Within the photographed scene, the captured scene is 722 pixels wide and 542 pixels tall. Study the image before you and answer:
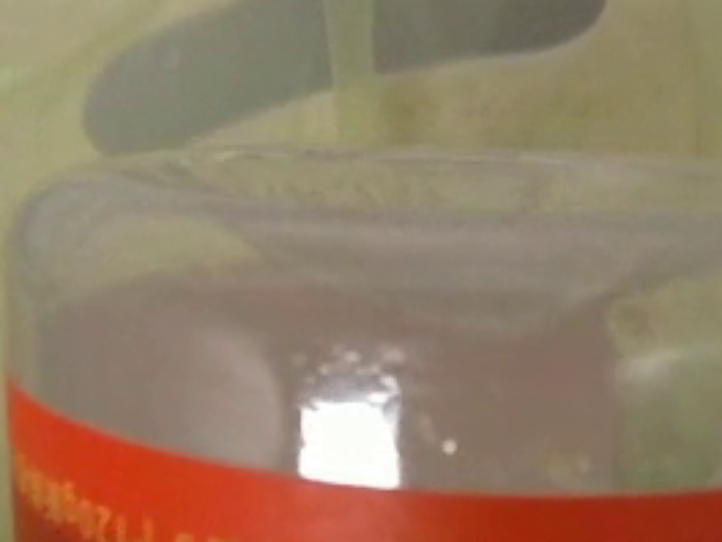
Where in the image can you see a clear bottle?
[482,518]

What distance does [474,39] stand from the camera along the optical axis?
0.19 meters

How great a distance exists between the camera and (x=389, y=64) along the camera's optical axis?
0.19 m

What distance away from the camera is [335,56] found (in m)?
0.18

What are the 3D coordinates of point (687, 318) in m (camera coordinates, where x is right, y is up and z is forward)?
(0.017, -0.002, 0.054)

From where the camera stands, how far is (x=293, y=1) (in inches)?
6.84

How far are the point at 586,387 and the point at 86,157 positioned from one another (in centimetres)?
14.1

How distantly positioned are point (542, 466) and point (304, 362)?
1.3cm

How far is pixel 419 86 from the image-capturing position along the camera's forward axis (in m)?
0.19

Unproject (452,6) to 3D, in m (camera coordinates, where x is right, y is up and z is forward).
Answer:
(0.016, 0.044, 0.179)

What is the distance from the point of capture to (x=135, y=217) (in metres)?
0.06

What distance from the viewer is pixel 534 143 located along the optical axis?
0.677 ft

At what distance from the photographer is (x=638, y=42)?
0.18m

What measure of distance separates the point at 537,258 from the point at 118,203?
2.6cm
